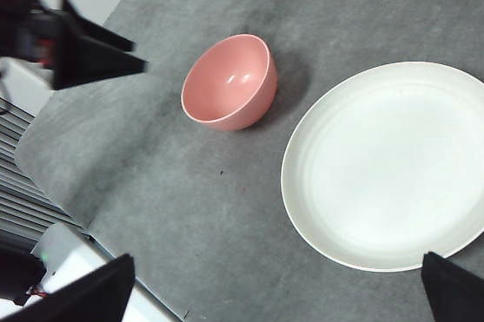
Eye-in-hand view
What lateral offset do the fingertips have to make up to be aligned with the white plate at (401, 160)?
right by 0.112 meters
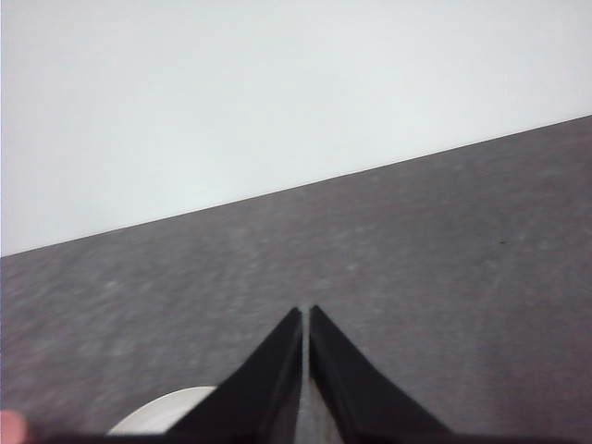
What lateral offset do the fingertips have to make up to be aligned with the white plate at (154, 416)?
left by 0.150 meters
